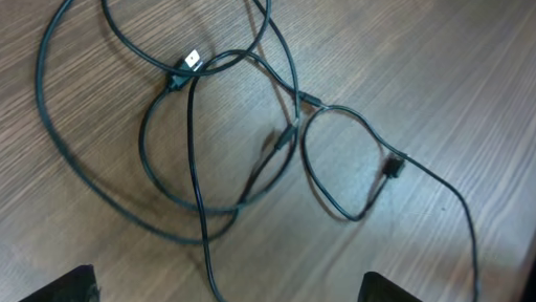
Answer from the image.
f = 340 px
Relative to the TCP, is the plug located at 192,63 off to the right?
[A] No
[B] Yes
A
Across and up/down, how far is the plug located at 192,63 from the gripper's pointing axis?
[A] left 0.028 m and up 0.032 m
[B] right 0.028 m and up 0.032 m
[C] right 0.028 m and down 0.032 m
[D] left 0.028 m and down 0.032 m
A
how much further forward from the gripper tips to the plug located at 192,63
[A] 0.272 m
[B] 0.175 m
B
